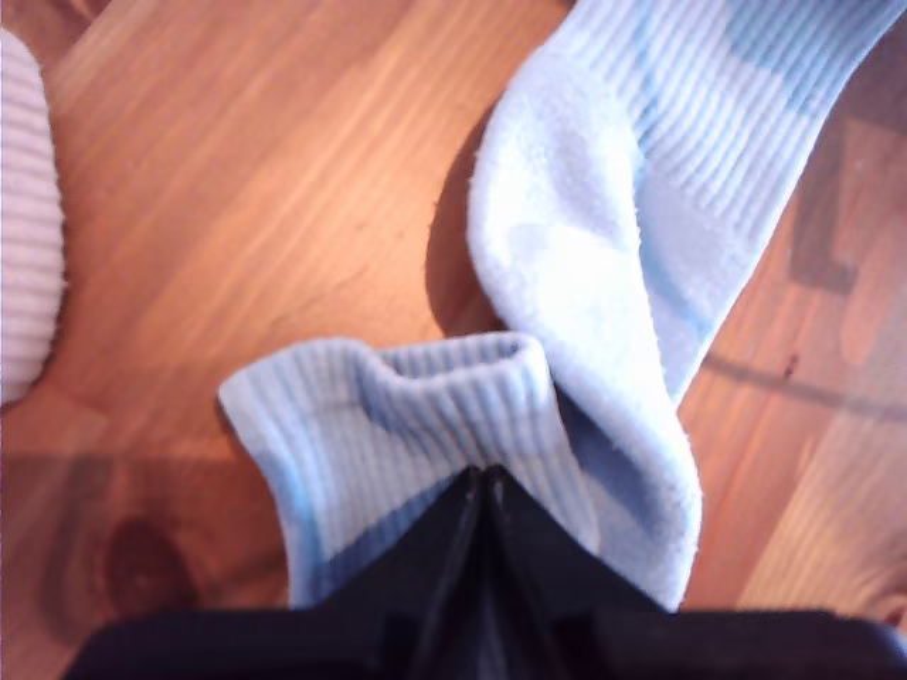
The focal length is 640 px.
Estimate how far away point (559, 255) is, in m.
0.127
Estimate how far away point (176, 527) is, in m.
0.125
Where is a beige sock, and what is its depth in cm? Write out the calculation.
Position in the image: (26, 228)
Opposite edges: (33, 57), (33, 381)
Apparent size = 381 - 57 = 324 px
Real size: about 6.0 cm
Distance = focal length * real size / apparent size = 640 * 6.0 / 324 = 11.9 cm
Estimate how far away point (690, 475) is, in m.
0.120
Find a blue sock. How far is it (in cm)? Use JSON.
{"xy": [413, 427], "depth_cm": 12.0}
